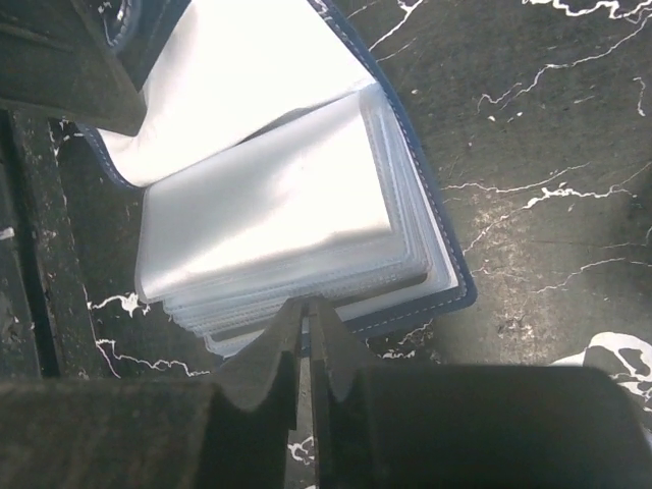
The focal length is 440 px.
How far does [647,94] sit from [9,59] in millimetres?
202

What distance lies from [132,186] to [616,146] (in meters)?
0.178

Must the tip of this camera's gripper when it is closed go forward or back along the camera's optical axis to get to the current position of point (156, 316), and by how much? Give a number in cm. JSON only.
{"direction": "forward", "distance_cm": 4.1}

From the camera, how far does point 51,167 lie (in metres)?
0.204

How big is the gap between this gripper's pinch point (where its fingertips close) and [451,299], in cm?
4.9

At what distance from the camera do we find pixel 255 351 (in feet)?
0.309

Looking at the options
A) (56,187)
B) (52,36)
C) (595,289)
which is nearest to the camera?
(52,36)

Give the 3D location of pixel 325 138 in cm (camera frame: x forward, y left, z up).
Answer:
(14.4, 0.0, 3.5)

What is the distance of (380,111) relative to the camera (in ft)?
0.482

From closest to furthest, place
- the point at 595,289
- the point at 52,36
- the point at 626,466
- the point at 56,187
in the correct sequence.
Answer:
the point at 626,466
the point at 52,36
the point at 595,289
the point at 56,187

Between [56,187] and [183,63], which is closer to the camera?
[183,63]

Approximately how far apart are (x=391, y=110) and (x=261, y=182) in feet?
0.170

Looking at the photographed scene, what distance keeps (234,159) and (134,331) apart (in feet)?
0.309

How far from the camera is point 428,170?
0.537ft

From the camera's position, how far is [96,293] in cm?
19.7

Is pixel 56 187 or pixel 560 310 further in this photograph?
pixel 56 187

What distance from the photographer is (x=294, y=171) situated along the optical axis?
143 millimetres

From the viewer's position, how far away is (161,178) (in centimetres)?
16.8

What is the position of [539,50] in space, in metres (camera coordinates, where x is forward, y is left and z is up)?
(0.157, -0.074, 0.068)

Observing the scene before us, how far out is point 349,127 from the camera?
0.143 m

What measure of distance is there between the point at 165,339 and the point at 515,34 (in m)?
0.182

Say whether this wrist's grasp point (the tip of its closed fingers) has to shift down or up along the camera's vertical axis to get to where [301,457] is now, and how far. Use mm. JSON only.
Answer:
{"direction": "down", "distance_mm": 65}

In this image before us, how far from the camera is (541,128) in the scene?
15.6 centimetres

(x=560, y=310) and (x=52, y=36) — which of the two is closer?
(x=52, y=36)

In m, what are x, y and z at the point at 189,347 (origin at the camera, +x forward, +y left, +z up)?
(0.186, 0.058, -0.044)

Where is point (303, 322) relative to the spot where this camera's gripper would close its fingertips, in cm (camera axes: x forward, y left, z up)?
(-1.3, 0.0, -0.3)
